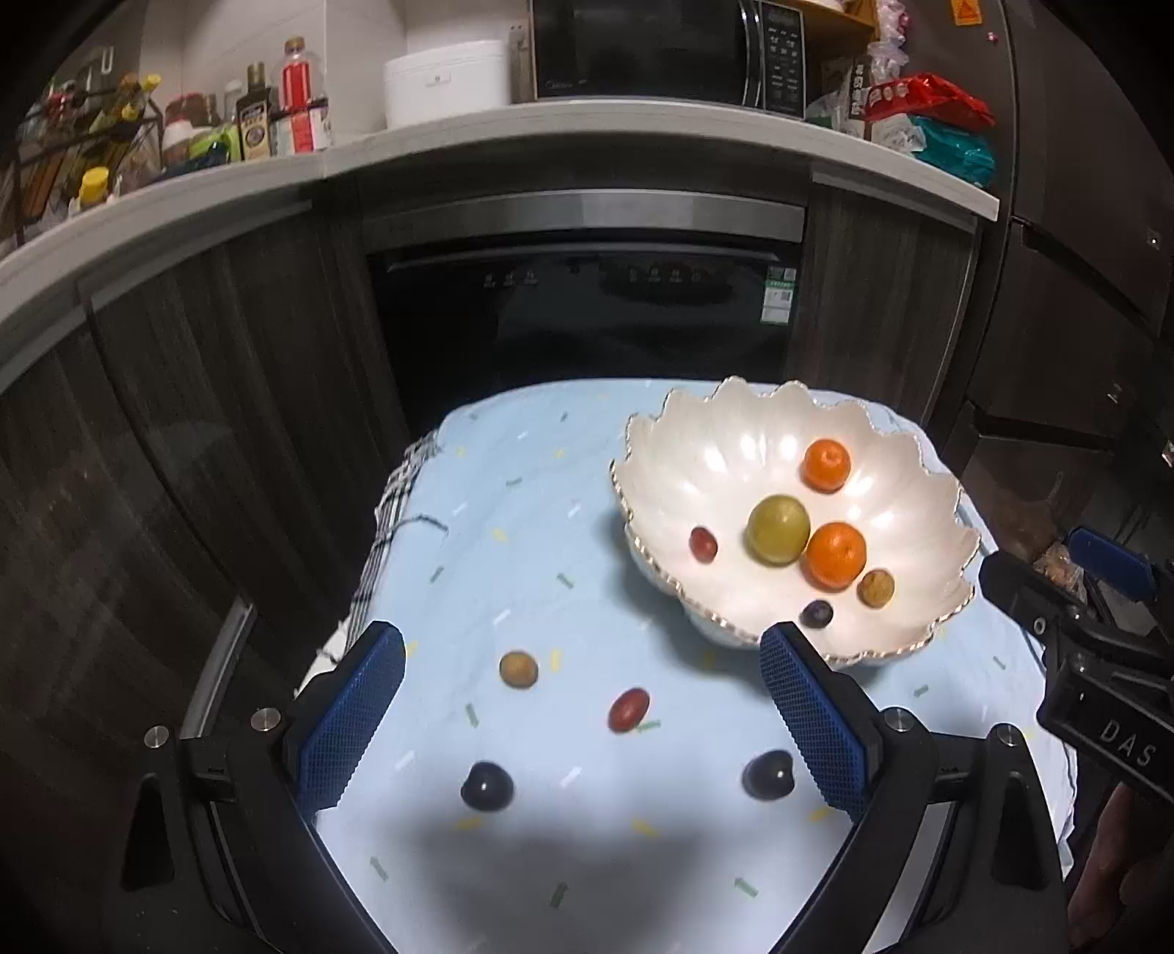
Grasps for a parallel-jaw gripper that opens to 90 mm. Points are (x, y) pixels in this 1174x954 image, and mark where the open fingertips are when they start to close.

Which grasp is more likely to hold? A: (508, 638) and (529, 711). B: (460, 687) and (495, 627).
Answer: A

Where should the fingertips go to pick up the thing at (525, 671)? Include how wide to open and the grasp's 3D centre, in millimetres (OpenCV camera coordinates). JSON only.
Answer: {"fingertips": [[514, 702], [525, 647]], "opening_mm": 38, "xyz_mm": [-36, 103, 256]}

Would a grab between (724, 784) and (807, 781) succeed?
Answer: Yes

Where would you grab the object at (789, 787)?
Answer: [[744, 745], [790, 813]]

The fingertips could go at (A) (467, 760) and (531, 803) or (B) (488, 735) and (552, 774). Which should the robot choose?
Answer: A

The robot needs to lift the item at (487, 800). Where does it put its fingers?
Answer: [[464, 754], [519, 823]]

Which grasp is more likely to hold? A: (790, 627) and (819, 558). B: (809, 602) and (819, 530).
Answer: B

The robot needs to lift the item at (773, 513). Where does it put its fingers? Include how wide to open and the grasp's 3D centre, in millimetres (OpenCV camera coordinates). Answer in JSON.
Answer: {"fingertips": [[790, 584], [814, 523]], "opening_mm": 69, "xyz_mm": [159, 36, 297]}

